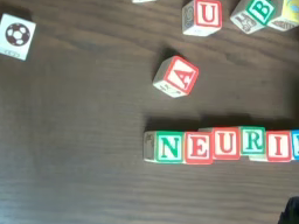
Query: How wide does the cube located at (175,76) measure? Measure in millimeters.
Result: 39 millimeters
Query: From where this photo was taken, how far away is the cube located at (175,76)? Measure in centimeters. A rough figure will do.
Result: 37 centimeters
